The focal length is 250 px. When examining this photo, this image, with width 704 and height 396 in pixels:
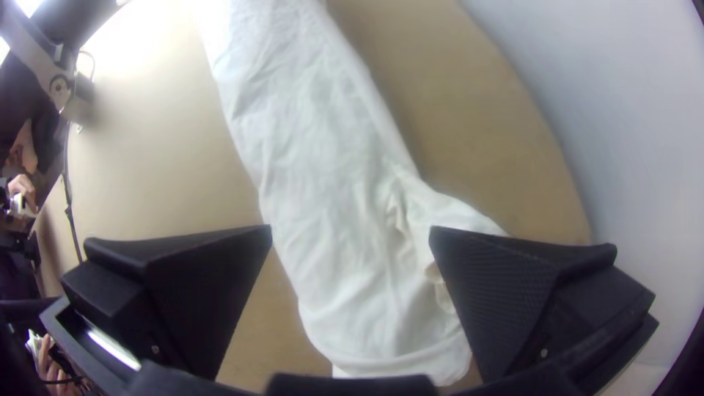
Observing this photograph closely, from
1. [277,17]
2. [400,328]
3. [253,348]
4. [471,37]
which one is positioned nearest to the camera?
[400,328]

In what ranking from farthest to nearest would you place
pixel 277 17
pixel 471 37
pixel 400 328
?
pixel 471 37 → pixel 277 17 → pixel 400 328

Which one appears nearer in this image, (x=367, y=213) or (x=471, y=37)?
(x=367, y=213)

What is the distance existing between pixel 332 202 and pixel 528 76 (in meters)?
0.44

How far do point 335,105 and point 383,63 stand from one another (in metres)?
0.10

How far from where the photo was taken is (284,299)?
0.23 meters

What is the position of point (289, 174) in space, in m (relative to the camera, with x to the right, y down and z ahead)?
(-0.059, 0.006, 0.229)

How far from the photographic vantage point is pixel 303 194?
0.22 metres

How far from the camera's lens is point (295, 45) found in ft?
0.84

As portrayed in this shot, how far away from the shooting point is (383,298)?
188 mm

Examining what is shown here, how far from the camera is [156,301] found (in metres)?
0.04

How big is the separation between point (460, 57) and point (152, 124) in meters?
0.43

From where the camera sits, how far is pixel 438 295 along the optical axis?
0.20 meters

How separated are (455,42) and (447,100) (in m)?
0.10

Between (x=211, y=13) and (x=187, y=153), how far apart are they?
0.23 m

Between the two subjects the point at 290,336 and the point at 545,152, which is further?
the point at 545,152

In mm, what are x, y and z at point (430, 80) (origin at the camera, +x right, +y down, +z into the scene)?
(96, -109, 290)

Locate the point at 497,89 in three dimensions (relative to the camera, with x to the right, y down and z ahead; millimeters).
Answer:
(202, -110, 297)

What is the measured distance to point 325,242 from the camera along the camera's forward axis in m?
0.21

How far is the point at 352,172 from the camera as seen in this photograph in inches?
9.33

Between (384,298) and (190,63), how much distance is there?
36.9 cm

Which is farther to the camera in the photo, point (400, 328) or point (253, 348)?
point (253, 348)

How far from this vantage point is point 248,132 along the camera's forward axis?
9.36 inches
